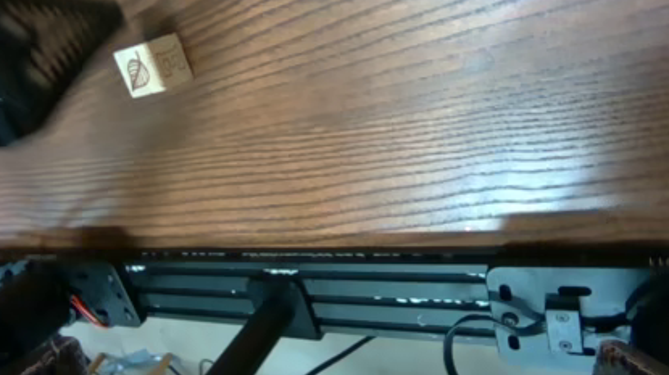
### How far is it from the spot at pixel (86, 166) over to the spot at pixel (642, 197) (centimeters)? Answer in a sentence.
The distance of the spot at pixel (86, 166) from the spot at pixel (642, 197) is about 40.3 cm.

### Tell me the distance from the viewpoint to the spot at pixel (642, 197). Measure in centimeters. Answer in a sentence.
The estimated depth of the spot at pixel (642, 197) from the camera is 26.4 cm.

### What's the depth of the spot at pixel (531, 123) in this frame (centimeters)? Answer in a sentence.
In this image, the depth of the spot at pixel (531, 123) is roughly 27.0 cm.

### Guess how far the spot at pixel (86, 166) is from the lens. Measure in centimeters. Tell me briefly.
The spot at pixel (86, 166) sits 43.5 cm from the camera.

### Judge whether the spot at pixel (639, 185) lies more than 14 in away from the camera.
no

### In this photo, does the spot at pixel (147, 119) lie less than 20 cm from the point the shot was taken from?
no

